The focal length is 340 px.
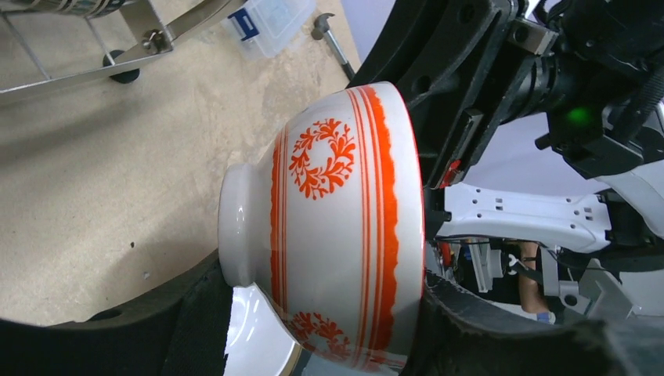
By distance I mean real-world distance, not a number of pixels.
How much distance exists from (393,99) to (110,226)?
0.229m

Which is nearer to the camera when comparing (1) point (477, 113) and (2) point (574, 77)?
(1) point (477, 113)

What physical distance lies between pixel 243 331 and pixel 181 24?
243 mm

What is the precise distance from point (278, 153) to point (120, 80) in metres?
0.214

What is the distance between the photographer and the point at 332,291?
0.094 metres

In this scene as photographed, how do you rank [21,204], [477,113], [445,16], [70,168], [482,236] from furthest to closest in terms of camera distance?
[482,236] → [70,168] → [21,204] → [477,113] → [445,16]

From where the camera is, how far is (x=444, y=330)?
0.075 metres

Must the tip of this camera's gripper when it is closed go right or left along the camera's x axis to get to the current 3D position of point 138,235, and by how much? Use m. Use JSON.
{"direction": "left", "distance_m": 0.143}

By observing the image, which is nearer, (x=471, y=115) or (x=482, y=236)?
(x=471, y=115)

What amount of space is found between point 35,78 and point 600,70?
1.180 ft

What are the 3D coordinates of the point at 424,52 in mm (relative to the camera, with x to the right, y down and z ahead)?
(40, -63, 153)

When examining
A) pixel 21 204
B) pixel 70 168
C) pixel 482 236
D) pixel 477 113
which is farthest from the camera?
pixel 482 236

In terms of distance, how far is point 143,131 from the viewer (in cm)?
26.5

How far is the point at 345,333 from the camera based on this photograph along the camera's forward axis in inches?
3.85

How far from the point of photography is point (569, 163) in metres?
0.240

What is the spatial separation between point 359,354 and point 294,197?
0.052 meters

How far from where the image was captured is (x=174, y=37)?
0.206m

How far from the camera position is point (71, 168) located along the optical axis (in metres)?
0.220

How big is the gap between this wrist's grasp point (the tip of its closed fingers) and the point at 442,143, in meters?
0.084

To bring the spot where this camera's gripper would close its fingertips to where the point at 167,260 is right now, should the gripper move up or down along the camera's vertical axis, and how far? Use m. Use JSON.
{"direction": "down", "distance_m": 0.031}

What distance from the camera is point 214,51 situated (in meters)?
0.335

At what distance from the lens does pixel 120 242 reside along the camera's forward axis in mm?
242

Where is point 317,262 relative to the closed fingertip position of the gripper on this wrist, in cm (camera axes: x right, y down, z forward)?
(0.2, -0.5, -5.4)

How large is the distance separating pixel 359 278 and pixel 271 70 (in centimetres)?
37.0

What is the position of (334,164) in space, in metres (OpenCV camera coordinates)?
(-0.001, -0.008, 0.097)

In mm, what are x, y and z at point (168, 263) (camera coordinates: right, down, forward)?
(-137, 59, 272)

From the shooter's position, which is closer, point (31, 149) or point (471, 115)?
point (471, 115)
